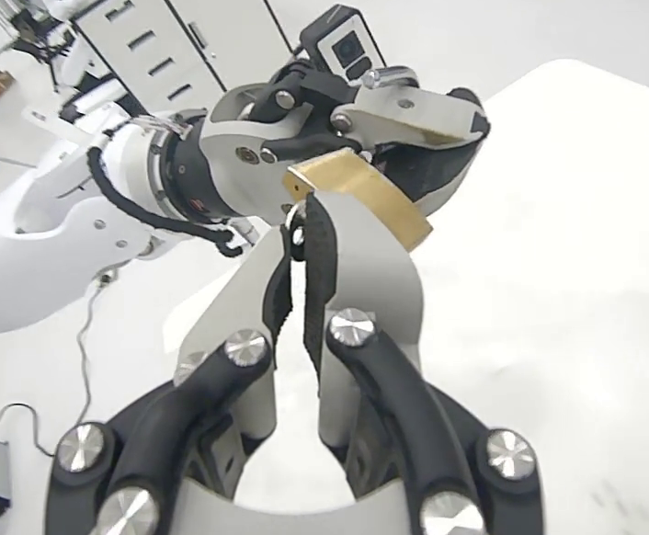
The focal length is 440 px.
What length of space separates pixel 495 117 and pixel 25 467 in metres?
1.876

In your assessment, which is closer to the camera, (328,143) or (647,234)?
(328,143)

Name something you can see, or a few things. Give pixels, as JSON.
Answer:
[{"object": "key", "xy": [295, 231]}, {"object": "padlock", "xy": [361, 190]}]

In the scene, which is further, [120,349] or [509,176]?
[120,349]

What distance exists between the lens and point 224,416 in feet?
0.263

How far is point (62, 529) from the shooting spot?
0.205 feet

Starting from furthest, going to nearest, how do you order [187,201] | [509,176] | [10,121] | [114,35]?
1. [10,121]
2. [114,35]
3. [509,176]
4. [187,201]

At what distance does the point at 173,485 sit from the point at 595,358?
1.103 ft

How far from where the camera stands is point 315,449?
374mm

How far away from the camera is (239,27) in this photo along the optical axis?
182.9 centimetres

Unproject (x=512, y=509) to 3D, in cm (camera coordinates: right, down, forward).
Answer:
(2.8, 3.6, 7.0)

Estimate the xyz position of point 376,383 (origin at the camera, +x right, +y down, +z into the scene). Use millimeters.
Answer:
(10, 20, 80)

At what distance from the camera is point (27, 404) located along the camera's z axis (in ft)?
5.700

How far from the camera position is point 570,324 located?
346mm

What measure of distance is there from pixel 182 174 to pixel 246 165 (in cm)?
4.9

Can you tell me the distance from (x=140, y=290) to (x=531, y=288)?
6.047 ft

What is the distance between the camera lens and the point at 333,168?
0.149m

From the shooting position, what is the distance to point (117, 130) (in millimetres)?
240
